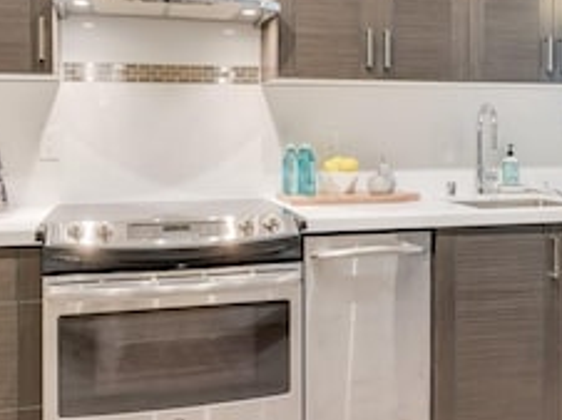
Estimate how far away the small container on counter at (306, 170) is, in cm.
266.6
